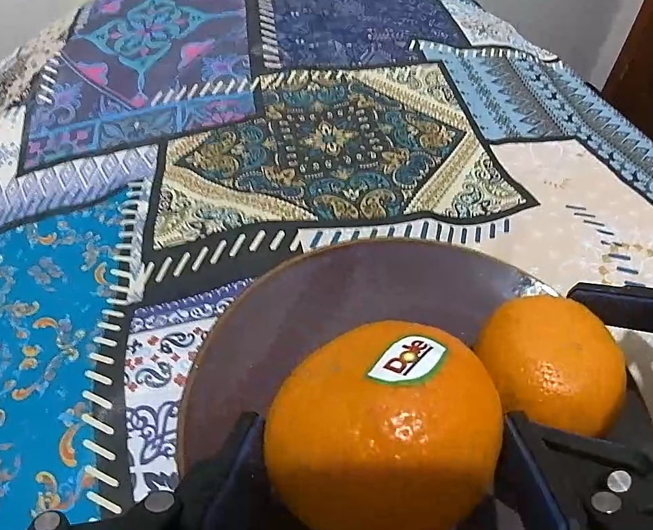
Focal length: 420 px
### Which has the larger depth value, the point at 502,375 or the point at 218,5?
the point at 218,5

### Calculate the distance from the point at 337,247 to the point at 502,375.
3.6 in

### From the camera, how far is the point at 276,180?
10.0 in

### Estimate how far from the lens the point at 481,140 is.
11.6 in

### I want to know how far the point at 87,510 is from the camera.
4.5 in

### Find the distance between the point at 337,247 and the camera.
7.4 in

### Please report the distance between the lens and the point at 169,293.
7.4 in

